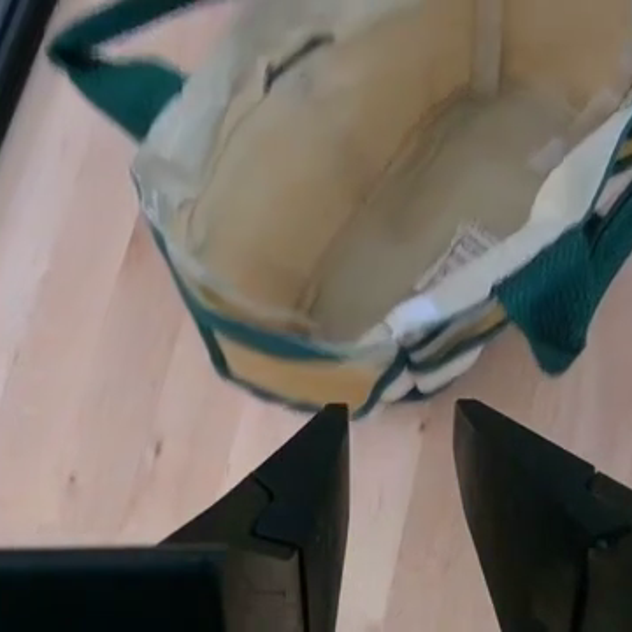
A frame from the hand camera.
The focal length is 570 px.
To back off from the green bag handle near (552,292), should the gripper head left or right in the camera's view?
[a] right
[b] left
[b]
Sorting the image centre and the green bag handle by x ascending, which comes first, the centre or the object?
[a] the centre
[b] the object
[a]
